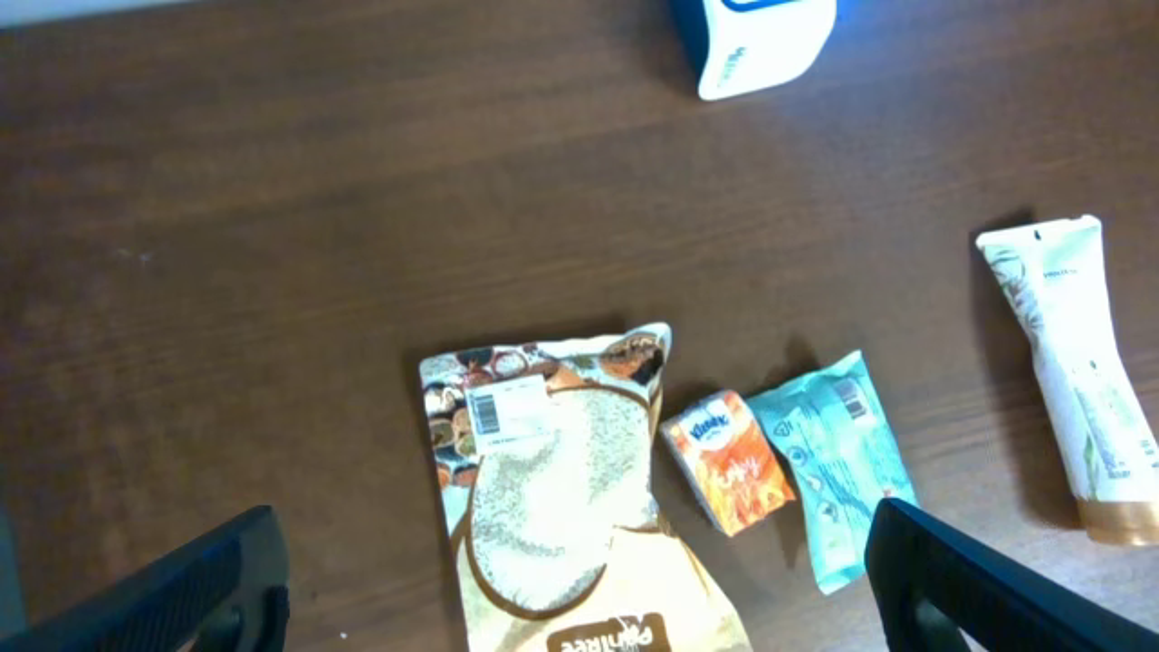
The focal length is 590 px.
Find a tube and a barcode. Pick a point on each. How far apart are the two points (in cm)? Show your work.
Tube: pixel (1044, 256), depth ≈ 39.8 cm
Barcode: pixel (484, 401), depth ≈ 35.8 cm
Difference across the image ≈ 38.7 cm
Depth difference = 39.8 - 35.8 = 4.0 cm
Straight-line distance = sqrt(difference across the image^2 + depth difference^2) = sqrt(38.7^2 + 4.0^2) = 38.9 cm
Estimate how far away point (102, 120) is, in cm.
37.5
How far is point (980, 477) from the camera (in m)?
0.39
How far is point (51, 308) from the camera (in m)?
0.35
